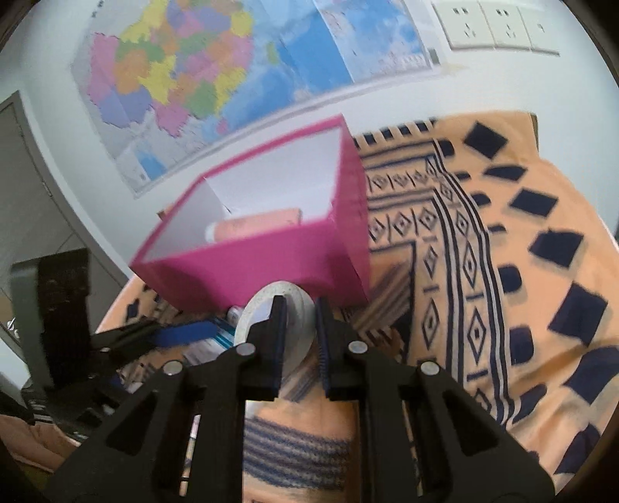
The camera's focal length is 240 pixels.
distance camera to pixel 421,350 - 0.15 metres
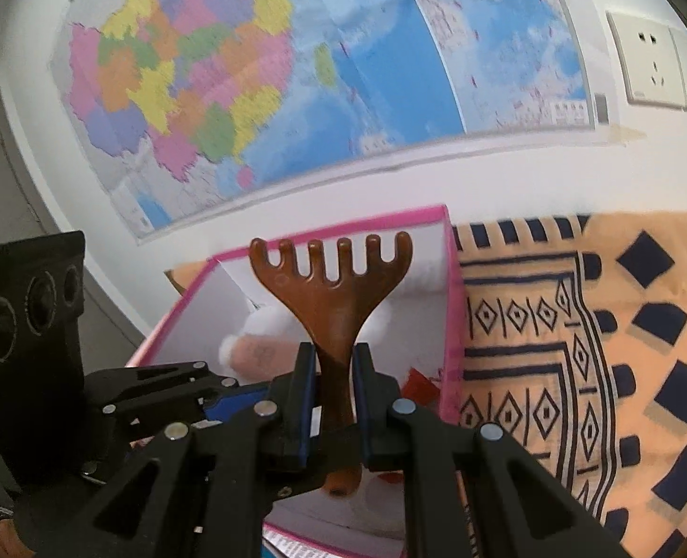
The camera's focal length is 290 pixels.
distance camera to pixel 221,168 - 0.36 metres
